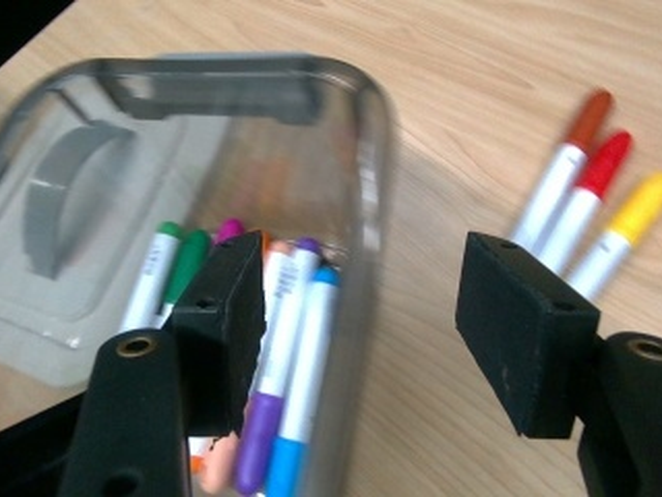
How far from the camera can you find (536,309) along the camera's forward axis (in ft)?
0.241

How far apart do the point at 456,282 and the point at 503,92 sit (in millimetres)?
136

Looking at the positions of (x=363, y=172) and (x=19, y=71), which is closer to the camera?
(x=363, y=172)

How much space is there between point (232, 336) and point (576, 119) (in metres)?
0.262

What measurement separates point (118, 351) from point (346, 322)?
0.234ft

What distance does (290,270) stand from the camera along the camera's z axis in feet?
0.826

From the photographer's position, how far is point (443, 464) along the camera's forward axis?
0.715ft

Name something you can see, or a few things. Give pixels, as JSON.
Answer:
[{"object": "clear box", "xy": [193, 208]}]

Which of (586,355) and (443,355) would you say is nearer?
(586,355)

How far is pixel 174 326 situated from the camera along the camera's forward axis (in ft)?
0.237

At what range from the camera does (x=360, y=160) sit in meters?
0.148

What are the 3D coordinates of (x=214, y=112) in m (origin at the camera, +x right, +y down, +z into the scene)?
(-0.052, -0.060, 0.197)

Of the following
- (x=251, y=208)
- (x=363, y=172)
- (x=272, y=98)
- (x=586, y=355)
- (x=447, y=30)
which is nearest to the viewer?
(x=586, y=355)

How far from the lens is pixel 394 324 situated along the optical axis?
249 mm

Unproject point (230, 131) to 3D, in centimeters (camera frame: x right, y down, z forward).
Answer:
(-5.1, -5.9, 22.6)

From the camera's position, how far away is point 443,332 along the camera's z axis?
0.243 m

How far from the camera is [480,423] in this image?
0.222 m

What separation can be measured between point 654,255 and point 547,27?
0.564 feet
